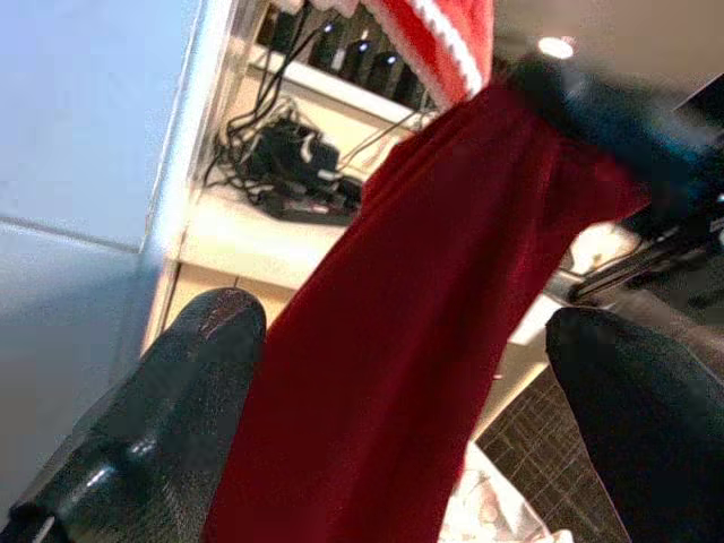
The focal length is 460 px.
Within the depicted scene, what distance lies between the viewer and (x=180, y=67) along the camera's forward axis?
0.202 meters

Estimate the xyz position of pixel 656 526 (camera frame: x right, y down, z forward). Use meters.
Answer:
(0.043, 0.038, 0.069)

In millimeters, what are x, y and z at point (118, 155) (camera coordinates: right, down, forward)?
(-112, -53, 208)

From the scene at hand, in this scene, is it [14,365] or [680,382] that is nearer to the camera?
[680,382]

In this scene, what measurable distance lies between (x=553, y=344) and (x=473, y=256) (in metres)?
0.031

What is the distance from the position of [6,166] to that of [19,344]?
0.292ft

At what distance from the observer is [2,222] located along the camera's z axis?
0.204 m

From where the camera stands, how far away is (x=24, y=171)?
0.199 metres

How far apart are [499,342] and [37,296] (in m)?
0.219

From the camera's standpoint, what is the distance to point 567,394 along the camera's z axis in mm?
95

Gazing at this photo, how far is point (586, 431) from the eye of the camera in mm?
87

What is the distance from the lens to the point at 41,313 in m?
0.225

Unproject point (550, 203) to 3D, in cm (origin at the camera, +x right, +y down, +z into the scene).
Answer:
(4.8, -1.8, 12.1)

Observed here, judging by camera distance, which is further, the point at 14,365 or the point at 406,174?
the point at 14,365

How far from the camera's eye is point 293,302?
0.134 metres

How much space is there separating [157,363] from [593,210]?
106 mm

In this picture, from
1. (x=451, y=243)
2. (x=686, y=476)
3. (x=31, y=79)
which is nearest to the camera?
(x=686, y=476)

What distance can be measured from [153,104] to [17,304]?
0.117 m

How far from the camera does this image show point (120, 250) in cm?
22.4

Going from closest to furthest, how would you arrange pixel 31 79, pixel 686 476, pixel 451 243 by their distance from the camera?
pixel 686 476 < pixel 451 243 < pixel 31 79

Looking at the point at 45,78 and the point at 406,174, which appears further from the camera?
the point at 45,78

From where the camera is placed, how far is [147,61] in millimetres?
197
